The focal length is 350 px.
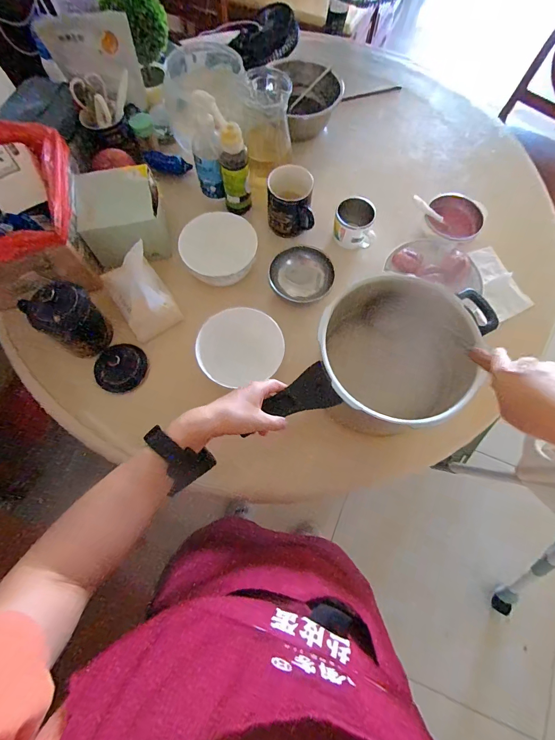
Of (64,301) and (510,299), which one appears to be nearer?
(64,301)

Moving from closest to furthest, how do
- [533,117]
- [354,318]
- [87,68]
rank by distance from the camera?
[354,318] < [87,68] < [533,117]

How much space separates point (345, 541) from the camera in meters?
1.211

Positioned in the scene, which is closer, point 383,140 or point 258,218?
point 258,218

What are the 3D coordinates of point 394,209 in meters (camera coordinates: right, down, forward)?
(0.258, -0.354, 0.771)

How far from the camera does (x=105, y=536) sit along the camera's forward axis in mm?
332

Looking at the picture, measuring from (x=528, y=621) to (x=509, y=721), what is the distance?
291 mm

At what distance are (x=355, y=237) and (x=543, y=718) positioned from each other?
156.3 centimetres

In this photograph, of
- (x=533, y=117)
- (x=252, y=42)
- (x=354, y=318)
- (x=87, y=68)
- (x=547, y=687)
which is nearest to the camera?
(x=354, y=318)

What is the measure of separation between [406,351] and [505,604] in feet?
3.620

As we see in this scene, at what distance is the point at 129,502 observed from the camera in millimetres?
351

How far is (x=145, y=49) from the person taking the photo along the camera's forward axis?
28.09 inches

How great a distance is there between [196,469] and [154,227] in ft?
1.589

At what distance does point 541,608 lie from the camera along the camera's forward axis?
117.9 centimetres

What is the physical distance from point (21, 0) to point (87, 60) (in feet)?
1.266

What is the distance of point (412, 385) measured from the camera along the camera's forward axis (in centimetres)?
59.5

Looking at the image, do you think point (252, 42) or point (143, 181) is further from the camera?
point (252, 42)

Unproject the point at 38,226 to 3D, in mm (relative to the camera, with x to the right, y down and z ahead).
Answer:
(-397, -238, 580)

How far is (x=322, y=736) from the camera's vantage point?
0.589 feet

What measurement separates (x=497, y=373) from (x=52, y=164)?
0.743m

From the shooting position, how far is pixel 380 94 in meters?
0.921

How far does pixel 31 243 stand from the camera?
0.567 m

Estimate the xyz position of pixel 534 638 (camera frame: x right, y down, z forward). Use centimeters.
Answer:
(84.7, 88.6, 115.3)
